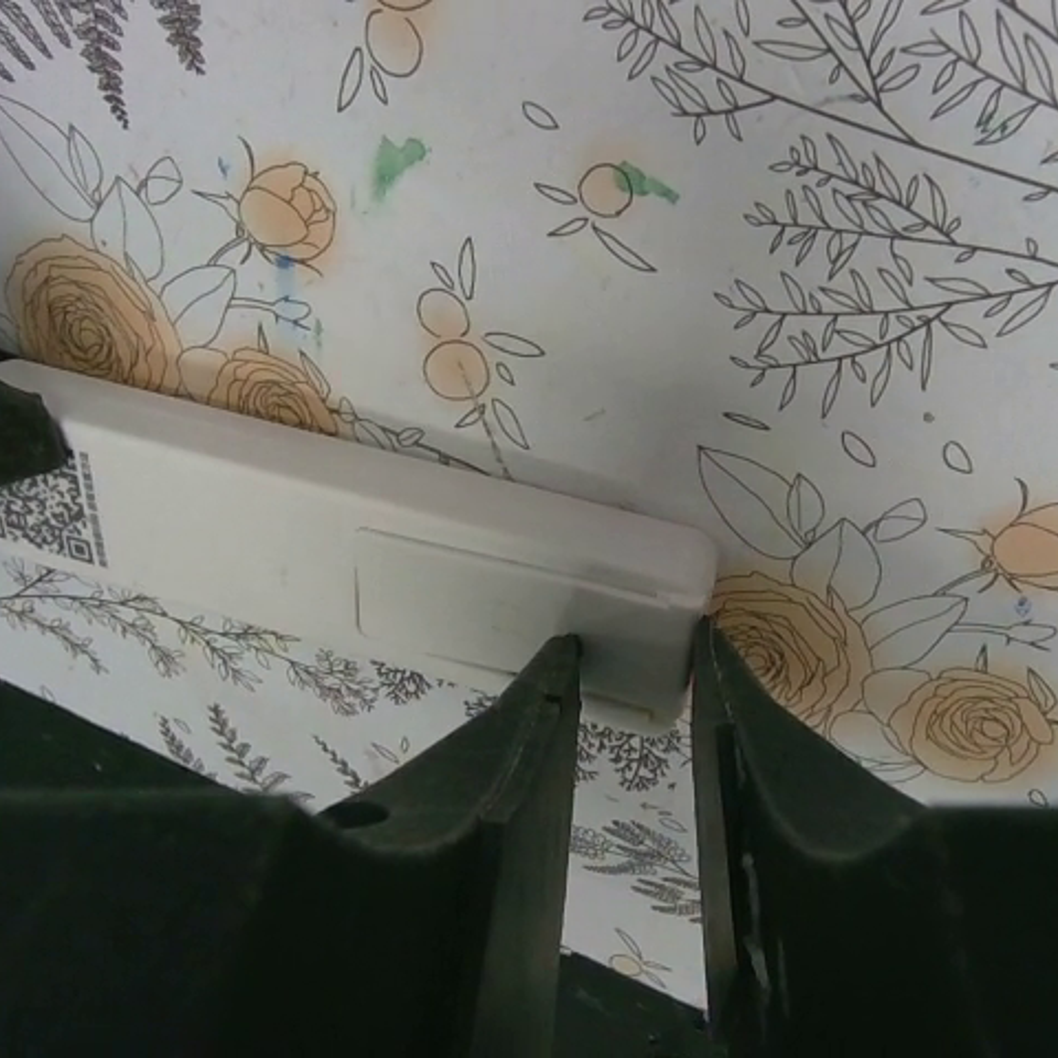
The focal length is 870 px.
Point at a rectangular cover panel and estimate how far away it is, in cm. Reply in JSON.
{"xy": [455, 596], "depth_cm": 15.1}
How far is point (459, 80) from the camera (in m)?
0.131
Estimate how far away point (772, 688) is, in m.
0.168
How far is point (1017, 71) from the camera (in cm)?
11.3
